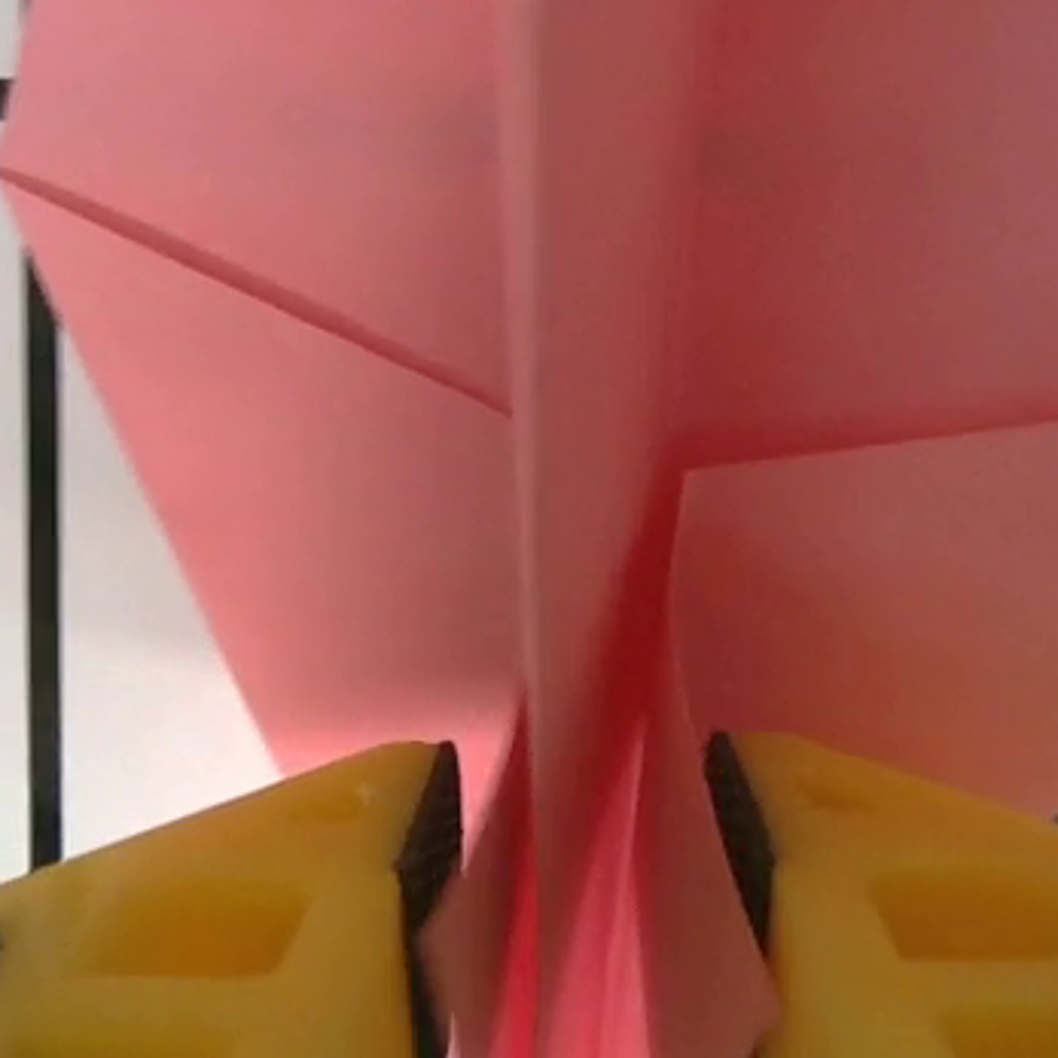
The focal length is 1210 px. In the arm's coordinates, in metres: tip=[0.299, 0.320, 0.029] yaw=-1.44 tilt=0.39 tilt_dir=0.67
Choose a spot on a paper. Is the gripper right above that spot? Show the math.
Paper: at (736, 166)
Where the gripper would land: (583, 799)
Gap right in the image ≈ 0.010 m
Gap up in the image ≈ 0.048 m
Image right, in the arm's axes = (cos(yaw), sin(yaw)) = (cos(-1.44), sin(-1.44)) = (0.130, -0.991)
Image up, in the arm's axes = (-sin(yaw), cos(yaw)) = (0.991, 0.130)
Move = gap right × image right + gap up × image up = 0.010 × (0.130, -0.991) + 0.048 × (0.991, 0.130) = (0.049, -0.004) m
Goal = tip + move = (0.299, 0.320) + (0.049, -0.004) = (0.348, 0.316) m
Distance to move = √(0.049² + (-0.004)²) = 0.049 m
Lined up (within 0.02 m)? 0.049 ≥ 0.02, so no
